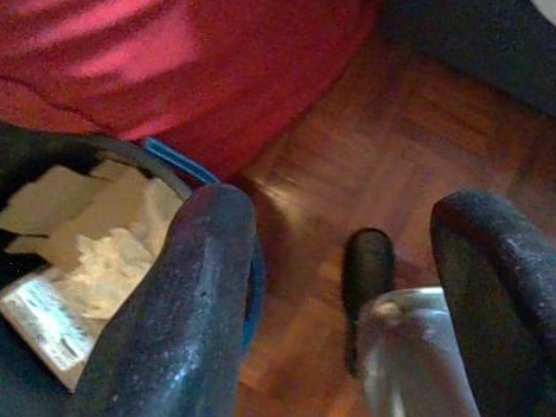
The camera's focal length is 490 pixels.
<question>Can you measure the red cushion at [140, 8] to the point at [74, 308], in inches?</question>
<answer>14.2 inches</answer>
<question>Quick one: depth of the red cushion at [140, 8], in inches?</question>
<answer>10.0 inches</answer>
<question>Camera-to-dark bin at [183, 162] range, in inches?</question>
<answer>16.4 inches</answer>
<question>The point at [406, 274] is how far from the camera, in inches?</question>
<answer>25.2 inches</answer>
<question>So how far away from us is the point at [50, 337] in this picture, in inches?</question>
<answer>19.8 inches</answer>
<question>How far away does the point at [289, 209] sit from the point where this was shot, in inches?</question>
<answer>25.9 inches</answer>
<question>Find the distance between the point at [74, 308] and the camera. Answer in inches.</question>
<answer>20.2 inches</answer>
